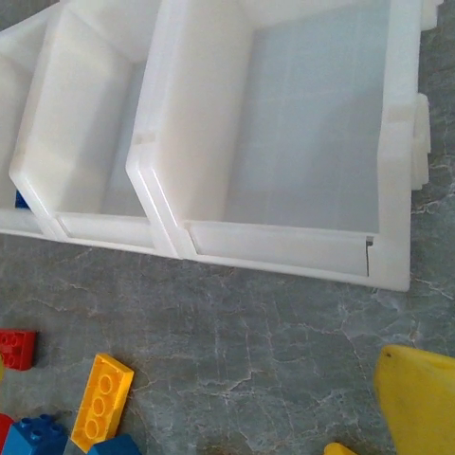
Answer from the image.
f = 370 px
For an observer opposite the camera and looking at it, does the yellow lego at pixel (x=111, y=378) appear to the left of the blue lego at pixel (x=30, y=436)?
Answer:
yes
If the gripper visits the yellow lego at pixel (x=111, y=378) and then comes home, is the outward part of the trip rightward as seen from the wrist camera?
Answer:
no
